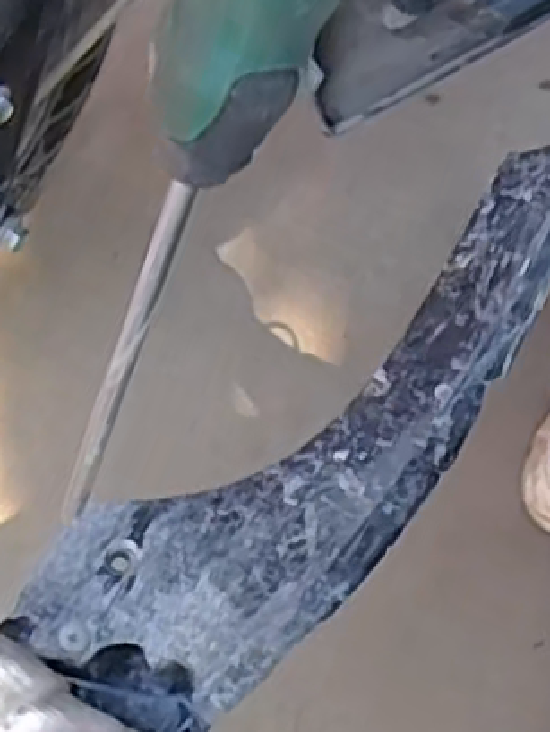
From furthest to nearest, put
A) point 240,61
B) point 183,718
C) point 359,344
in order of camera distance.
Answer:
point 359,344 > point 183,718 > point 240,61

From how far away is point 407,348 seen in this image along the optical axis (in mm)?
356

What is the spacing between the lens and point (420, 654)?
0.648 meters

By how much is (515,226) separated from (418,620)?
375mm

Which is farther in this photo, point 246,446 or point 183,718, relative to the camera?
point 246,446

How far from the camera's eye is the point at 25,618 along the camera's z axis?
0.334 metres

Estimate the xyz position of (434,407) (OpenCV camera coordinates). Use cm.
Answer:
(5.2, 1.3, 34.2)

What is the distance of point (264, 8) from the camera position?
0.482 feet

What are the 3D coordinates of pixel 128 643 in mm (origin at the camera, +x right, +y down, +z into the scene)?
(-46, 87, 330)

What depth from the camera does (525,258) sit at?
33.2 cm

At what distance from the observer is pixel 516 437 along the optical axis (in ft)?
2.292

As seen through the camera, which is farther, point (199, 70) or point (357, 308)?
point (357, 308)

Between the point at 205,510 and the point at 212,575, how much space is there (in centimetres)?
2.7

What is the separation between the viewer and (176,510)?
36.5 centimetres

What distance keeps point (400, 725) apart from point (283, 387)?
0.735 feet

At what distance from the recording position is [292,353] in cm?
72.1

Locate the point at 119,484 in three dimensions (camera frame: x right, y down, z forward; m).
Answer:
(-0.105, 0.079, 0.696)

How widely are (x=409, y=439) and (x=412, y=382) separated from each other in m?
0.020

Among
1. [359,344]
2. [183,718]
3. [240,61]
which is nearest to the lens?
[240,61]

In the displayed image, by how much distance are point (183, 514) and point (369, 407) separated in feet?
0.248

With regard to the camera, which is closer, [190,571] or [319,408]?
[190,571]

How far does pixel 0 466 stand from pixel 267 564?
37.7cm

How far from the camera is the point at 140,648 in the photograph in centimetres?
32.9
